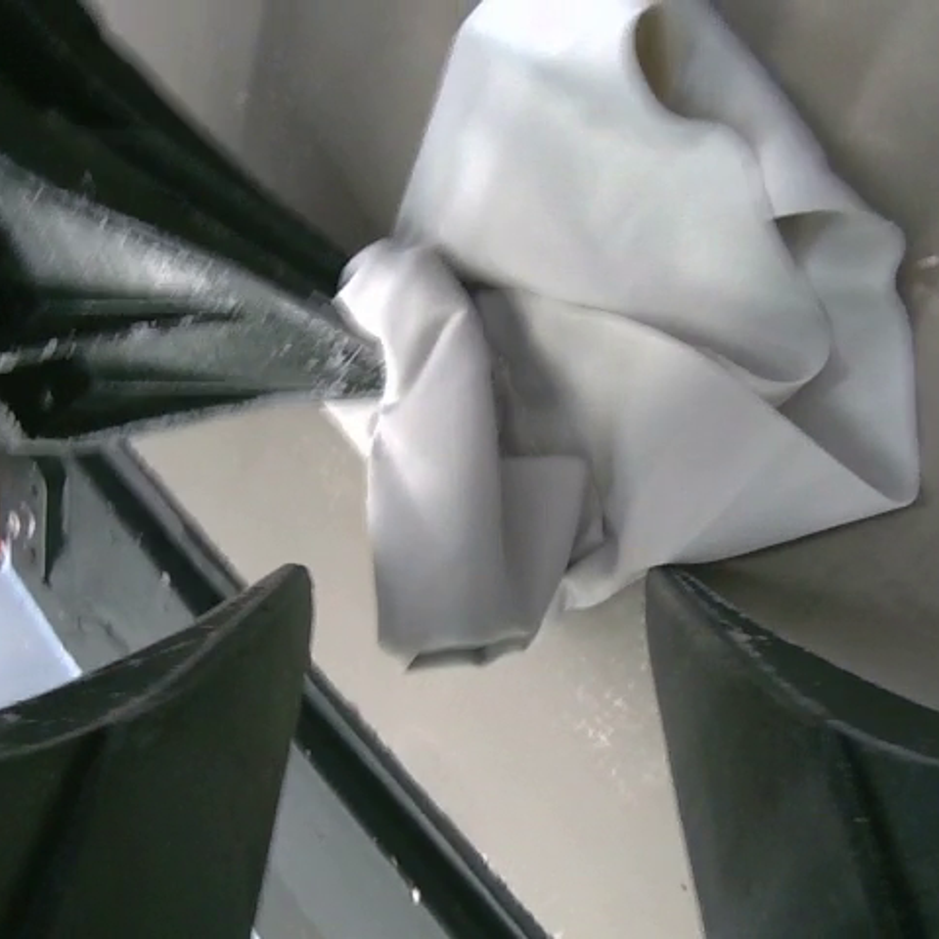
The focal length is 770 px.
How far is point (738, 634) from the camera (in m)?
0.10
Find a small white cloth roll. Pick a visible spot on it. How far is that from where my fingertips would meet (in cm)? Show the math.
Where the fingertips would meet: at (479, 580), depth ≈ 14.9 cm
Small white cloth roll: at (630, 308), depth ≈ 13.5 cm
Ahead = object depth − fingertip depth = 13.5 − 14.9 = -1.4 cm
Right of the fingertips ≈ 2.7 cm
Down from the fingertips ≈ -5.0 cm
Total distance = √(ahead² + right² + down²) = √((-1.4)² + 2.7² + (-5.0)²) = 5.9 cm
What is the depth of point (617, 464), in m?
0.14
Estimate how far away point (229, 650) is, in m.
0.10
